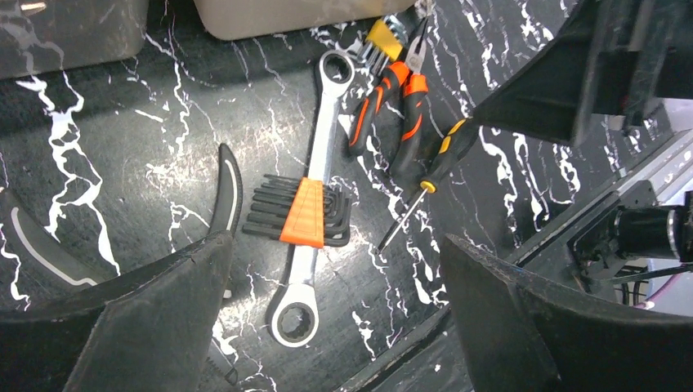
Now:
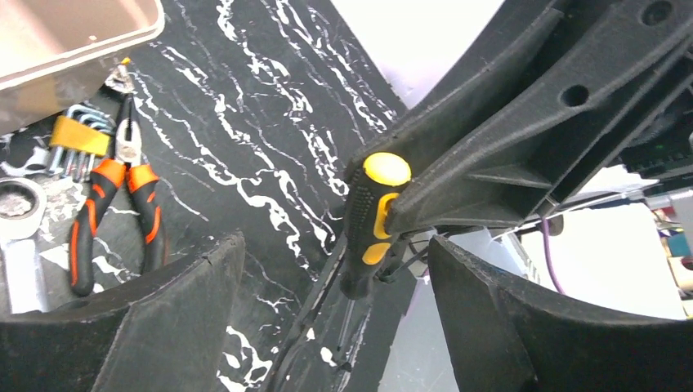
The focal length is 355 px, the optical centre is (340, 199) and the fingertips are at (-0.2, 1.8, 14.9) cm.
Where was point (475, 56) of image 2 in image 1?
out of view
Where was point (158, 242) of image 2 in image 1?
[414, 140]
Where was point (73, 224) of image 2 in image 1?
[363, 101]
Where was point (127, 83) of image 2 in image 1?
[428, 9]
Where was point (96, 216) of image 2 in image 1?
[381, 100]
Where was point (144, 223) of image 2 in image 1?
[407, 122]
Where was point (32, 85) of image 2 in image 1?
out of view
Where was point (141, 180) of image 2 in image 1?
[416, 87]
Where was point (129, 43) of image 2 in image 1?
out of view
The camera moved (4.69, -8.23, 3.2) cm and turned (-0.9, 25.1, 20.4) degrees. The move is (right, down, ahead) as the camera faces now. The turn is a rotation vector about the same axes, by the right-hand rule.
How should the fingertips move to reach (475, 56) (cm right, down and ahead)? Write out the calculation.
In image 1: out of view, so can't triangulate
Estimated depth ≈ 14.7 cm
Right of the camera = (x - centre x) * depth / focal length = (475 - 340) * 14.7 / 355 = 5.6 cm
Down from the camera = (y - centre y) * depth / focal length = (56 - 199) * 14.7 / 355 = -5.9 cm
Offset = (right, down, depth) - fingertips = (5.6, -5.9, 14.7) - (-0.2, 1.8, 14.9) = (5.8, -7.7, -0.2) cm
Would closing now pinch that exact spot? no
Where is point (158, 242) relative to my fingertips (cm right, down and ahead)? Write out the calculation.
In image 1: (414, 140)
Lens distortion: small
With the camera's turn undone = (414, 140) rotated by (0.9, -25.1, -20.4) degrees = (232, 139)
Disparity in y = 139 - 242 = -103 px
Pixels from centre = 139 - 199 = -60 px
Depth = (focal length * move down - pixels from centre * move ahead) / disparity = (355 * (-8.23) - (-60) * 3.2) / (-103) = (-2921.65 - (-192)) / (-103) = -2729.65 / (-103) = 26.5 cm
Right of the camera = (x - centre x) * depth / focal length = (158 - 340) * 26.5 / 355 = -13.6 cm
Down from the camera = (y - centre y) * depth / focal length = (242 - 199) * 26.5 / 355 = 3.2 cm
Offset = (right, down, depth) - fingertips = (-13.6, 3.2, 26.5) - (-0.2, 1.8, 14.9) = (-13.4, 1.4, 11.6) cm
Would closing now pinch that exact spot? no
